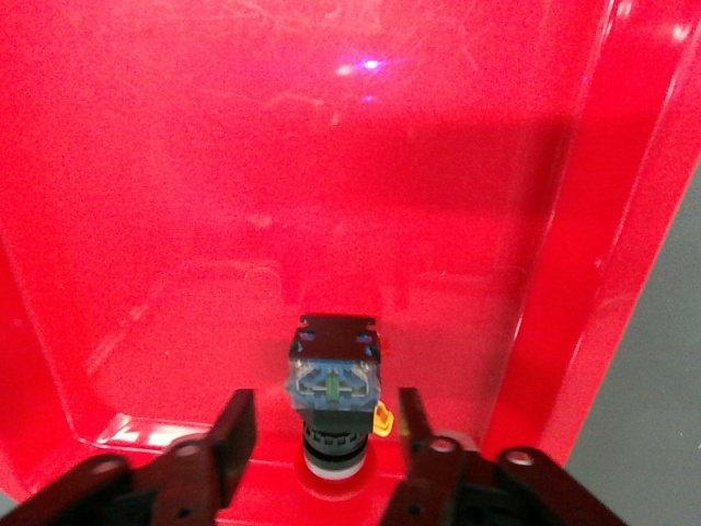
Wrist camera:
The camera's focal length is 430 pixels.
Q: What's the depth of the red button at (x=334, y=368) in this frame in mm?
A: 149 mm.
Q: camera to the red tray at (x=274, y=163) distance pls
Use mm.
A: 149 mm.
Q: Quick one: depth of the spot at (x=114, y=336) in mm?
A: 190 mm.
